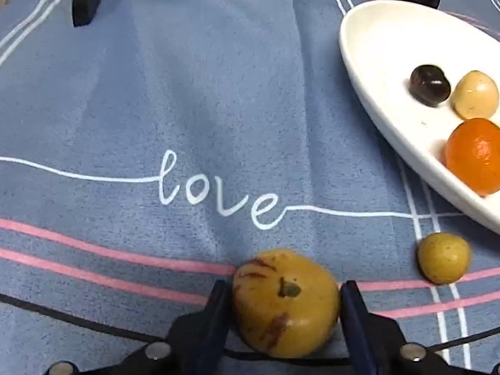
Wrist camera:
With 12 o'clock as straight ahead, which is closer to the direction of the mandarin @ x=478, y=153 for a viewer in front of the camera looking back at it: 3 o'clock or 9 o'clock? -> 9 o'clock
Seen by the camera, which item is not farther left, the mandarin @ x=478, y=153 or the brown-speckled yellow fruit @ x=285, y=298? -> the mandarin
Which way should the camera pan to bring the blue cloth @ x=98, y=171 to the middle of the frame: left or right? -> left
